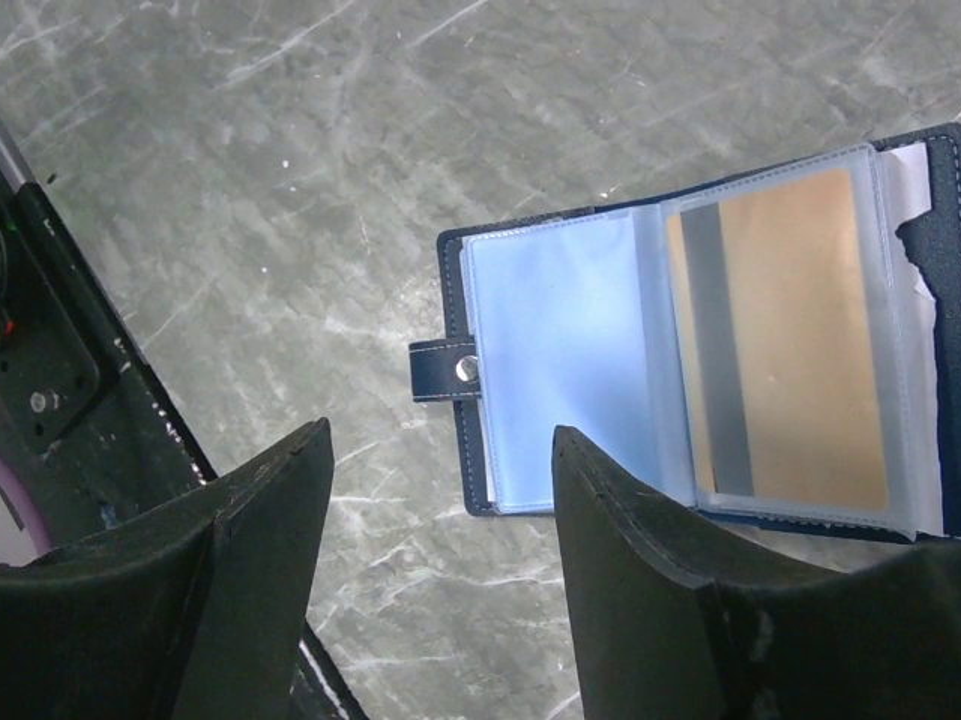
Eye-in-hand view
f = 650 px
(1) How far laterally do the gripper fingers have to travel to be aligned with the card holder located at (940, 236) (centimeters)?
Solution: From here, 11.8 cm to the right.
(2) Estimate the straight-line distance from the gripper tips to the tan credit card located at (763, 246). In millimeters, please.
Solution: Looks like 105 mm.
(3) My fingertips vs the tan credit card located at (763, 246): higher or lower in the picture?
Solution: The fingertips are lower in the picture.
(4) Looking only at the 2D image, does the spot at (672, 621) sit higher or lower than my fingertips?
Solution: In the 2D image, the spot at (672, 621) appears lower than the fingertips.
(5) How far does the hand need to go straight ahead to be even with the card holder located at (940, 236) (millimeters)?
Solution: 38 mm forward.
